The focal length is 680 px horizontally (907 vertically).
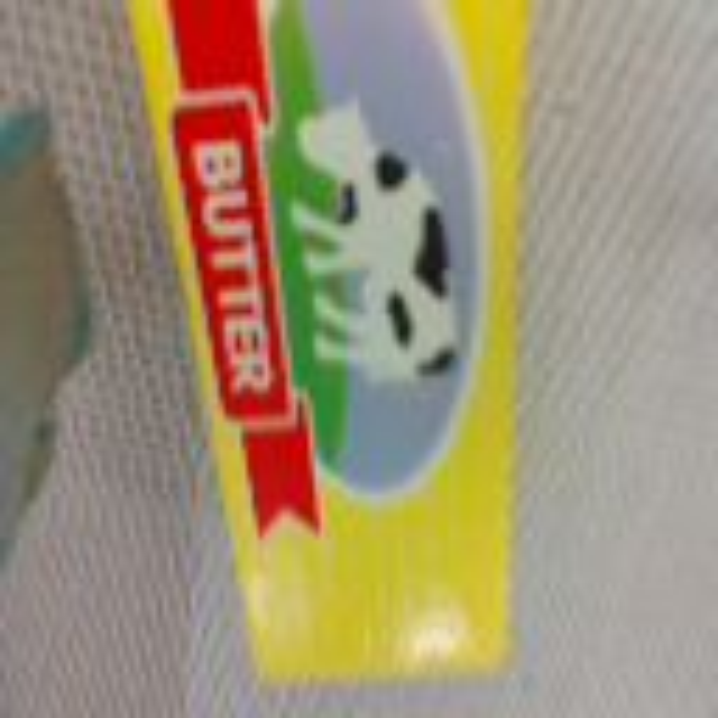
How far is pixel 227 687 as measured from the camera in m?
0.11

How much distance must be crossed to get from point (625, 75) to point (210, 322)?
0.06 meters

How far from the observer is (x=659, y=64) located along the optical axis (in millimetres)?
84

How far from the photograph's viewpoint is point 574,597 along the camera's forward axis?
0.374 ft

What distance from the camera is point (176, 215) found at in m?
0.07

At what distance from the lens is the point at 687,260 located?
94 mm

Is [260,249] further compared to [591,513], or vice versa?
[591,513]

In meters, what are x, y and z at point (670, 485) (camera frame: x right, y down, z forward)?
(0.049, 0.014, 0.108)

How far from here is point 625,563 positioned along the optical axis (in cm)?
11.2

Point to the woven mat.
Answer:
(619, 367)

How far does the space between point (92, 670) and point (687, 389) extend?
0.319 ft

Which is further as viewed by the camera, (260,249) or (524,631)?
(524,631)

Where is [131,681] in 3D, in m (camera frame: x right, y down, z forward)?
(-0.037, 0.038, 0.112)

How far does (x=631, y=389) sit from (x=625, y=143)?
2.8cm

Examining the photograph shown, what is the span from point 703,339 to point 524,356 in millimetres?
26

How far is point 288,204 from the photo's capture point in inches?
2.53

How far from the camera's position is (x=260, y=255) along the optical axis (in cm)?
6.5

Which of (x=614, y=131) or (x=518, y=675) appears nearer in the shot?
(x=614, y=131)
